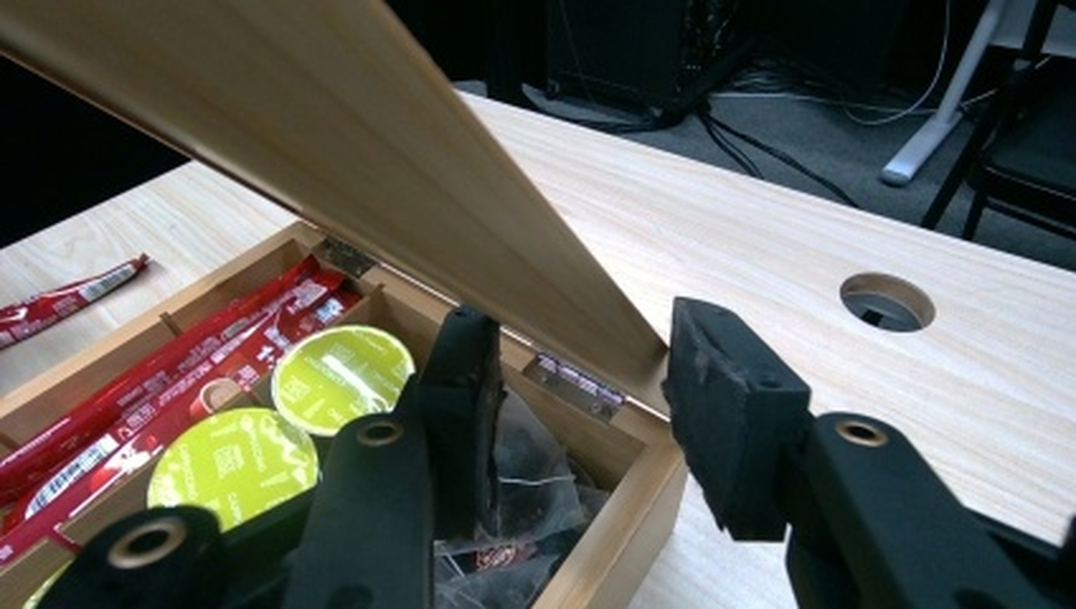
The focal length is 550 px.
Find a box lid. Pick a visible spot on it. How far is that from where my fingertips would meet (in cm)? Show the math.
Where the fingertips would meet: at (580, 336), depth ≈ 11.2 cm
Box lid: at (381, 163), depth ≈ 4.8 cm
Forward = object depth - fingertip depth = 4.8 - 11.2 = -6.4 cm
Right of the fingertips ≈ -2.2 cm
Down from the fingertips ≈ -1.9 cm
Straight-line distance = √(forward² + right² + down²) = √((-6.4)² + (-2.2)² + (-1.9)²) = 7.0 cm
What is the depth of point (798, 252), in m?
0.361
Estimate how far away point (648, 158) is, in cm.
45.7
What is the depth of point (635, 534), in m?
0.165
